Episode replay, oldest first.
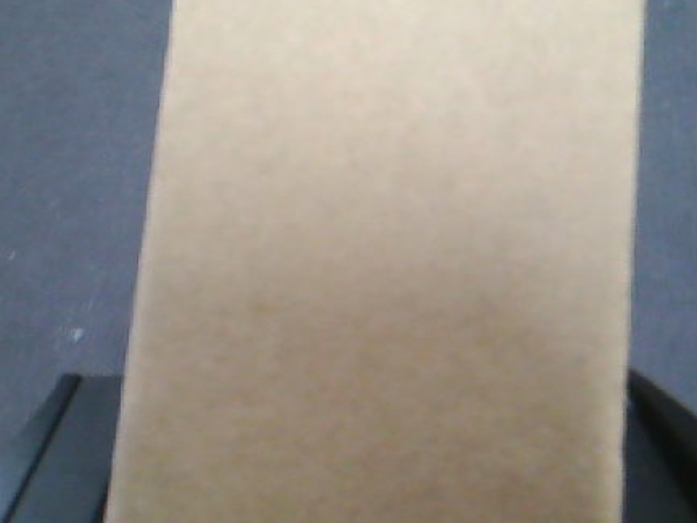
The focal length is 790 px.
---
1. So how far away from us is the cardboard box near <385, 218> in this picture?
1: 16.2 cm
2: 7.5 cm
2
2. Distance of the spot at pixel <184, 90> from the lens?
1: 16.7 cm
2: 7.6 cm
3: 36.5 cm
2
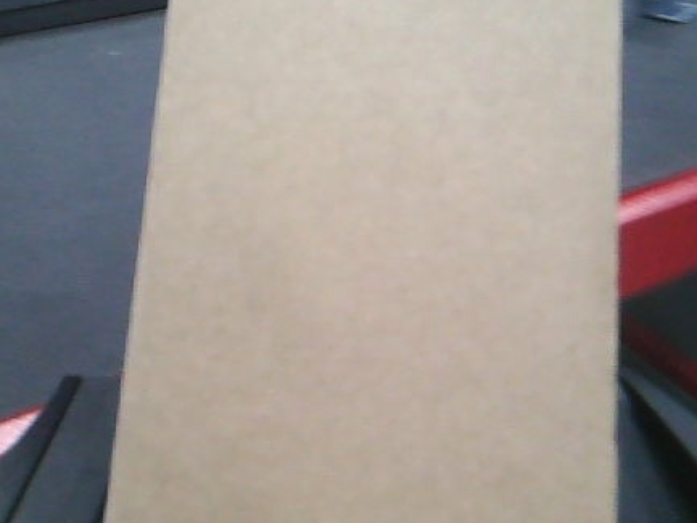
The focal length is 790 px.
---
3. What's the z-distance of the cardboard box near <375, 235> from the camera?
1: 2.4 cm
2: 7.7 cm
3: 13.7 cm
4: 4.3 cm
2
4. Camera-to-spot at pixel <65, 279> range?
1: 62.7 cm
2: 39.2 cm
1
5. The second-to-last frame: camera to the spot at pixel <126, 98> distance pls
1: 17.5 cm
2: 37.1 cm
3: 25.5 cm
2
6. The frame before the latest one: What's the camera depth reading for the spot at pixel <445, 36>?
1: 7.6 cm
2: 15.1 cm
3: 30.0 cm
1
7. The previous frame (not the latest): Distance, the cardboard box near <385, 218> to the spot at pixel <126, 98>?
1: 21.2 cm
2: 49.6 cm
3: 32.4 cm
3
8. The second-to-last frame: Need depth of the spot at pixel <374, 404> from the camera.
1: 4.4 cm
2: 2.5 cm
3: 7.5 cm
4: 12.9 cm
3
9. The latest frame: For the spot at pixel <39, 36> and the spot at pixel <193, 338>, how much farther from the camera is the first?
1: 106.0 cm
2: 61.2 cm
1
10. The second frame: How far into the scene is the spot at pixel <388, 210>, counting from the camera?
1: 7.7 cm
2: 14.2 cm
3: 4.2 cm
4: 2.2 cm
1
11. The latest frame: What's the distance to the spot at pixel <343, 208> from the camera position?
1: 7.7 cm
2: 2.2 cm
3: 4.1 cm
1
